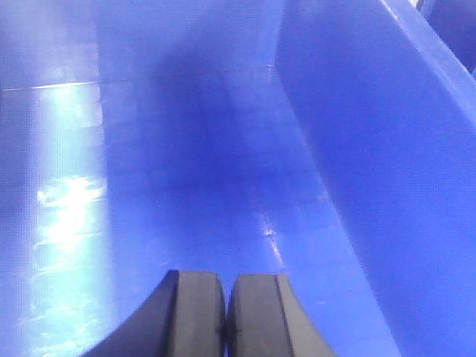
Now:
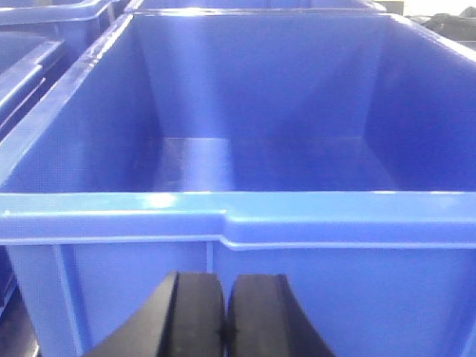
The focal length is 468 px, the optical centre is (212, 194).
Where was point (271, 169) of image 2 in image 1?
[154, 141]
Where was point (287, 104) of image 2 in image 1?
[170, 31]
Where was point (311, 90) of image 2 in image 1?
[201, 10]
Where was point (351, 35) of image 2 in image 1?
out of view
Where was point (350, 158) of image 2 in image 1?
[256, 108]
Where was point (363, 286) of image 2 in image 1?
out of view
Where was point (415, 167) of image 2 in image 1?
[337, 153]
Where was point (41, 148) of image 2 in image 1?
out of view
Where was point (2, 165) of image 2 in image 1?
out of view
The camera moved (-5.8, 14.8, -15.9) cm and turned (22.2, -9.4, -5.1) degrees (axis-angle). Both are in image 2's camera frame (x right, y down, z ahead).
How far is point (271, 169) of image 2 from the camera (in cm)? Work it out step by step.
Same point in image 1: (154, 141)
Lens distortion: small
With the camera's turn undone = (154, 141) rotated by (-22.2, 9.4, 5.1) degrees = (228, 324)
Disparity in y = 324 - 169 = 155 px
Pixels from centre = 324 - 194 = 130 px
Depth = (focal length × move down - pixels from centre × move ahead) / disparity = (468 × 14.8 - 130 × (-15.9)) / 155 = (6926.4 - (-2067)) / 155 = 8993.4 / 155 = 58.0 cm
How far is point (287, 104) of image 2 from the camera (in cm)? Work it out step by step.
Same point in image 1: (170, 31)
Lens distortion: small
With the camera's turn undone = (170, 31) rotated by (-22.2, 9.4, 5.1) degrees = (254, 219)
Disparity in y = 219 - 104 = 115 px
Pixels from centre = 219 - 194 = 25 px
Depth = (focal length × move down - pixels from centre × move ahead) / disparity = (468 × 14.8 - 25 × (-15.9)) / 115 = (6926.4 - (-397.5)) / 115 = 7323.9 / 115 = 63.7 cm
